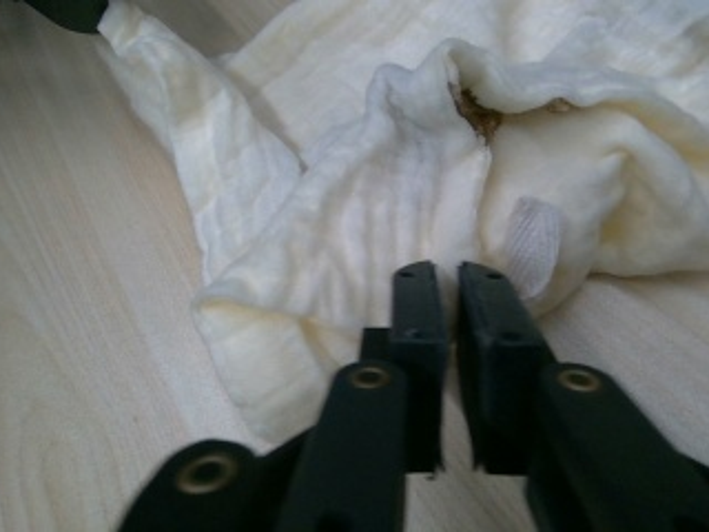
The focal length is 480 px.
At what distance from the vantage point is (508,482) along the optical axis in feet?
0.347

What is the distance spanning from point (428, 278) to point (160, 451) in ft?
0.296

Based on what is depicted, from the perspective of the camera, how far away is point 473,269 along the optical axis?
0.093 meters

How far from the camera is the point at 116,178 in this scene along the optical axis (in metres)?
0.182

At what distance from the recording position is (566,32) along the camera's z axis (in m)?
0.150

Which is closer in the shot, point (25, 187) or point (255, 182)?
point (255, 182)

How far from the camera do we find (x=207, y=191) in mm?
137

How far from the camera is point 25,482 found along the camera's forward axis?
14.0 centimetres

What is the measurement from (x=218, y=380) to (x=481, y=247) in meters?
0.081

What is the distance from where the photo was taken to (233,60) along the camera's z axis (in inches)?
7.44

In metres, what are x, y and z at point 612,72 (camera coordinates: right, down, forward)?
(0.068, -0.051, 0.120)

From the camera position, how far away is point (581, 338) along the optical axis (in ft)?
0.313

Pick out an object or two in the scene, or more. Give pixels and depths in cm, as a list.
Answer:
- cloth (395, 209): 10.3 cm

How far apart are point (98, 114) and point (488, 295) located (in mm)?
183

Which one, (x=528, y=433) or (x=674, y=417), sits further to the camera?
(x=674, y=417)

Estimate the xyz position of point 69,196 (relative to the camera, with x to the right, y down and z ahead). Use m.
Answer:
(-0.103, -0.025, 0.184)

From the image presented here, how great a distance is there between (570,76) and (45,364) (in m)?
0.171

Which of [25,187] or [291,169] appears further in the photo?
[25,187]
